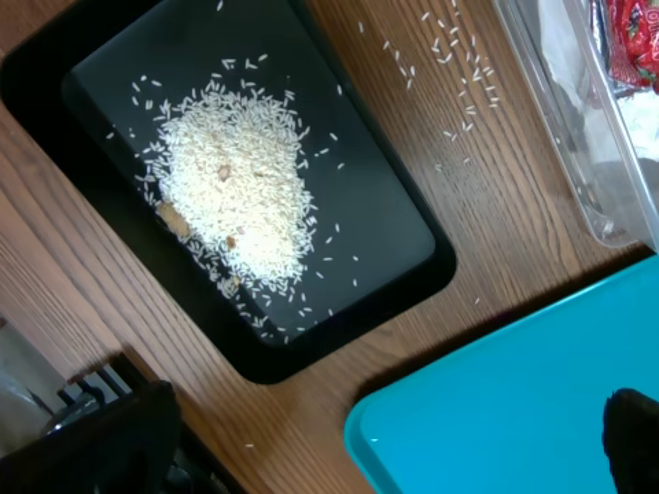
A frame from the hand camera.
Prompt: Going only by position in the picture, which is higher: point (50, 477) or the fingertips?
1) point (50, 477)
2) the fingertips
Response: 2)

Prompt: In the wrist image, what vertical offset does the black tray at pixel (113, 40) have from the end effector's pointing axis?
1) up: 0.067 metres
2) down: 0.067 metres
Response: 1)

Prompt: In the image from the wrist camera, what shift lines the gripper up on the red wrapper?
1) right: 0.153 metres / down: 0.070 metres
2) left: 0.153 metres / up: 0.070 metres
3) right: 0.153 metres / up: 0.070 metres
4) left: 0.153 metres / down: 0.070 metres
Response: 3)

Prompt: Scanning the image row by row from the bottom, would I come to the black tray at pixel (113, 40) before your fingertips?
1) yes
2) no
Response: 2)

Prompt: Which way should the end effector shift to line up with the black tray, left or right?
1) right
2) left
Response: 2)

